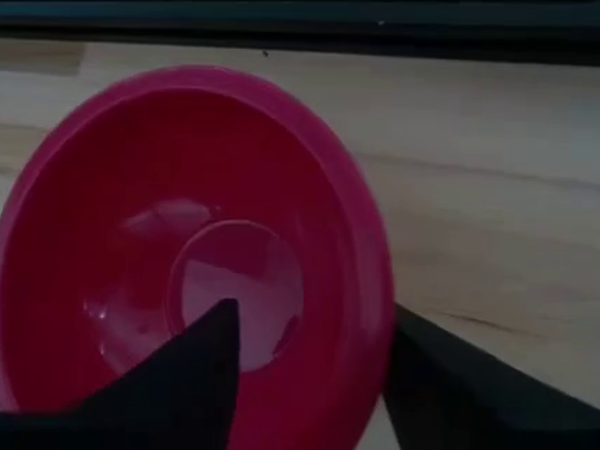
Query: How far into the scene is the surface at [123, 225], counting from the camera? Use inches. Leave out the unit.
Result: 5.8
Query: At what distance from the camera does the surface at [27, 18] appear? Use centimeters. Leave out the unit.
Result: 20.6
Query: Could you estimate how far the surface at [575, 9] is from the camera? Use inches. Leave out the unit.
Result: 5.1
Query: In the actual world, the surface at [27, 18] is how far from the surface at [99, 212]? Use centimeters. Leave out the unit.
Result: 13.1
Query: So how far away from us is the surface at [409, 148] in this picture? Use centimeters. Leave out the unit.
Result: 15.1
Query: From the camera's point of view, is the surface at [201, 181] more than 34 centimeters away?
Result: no
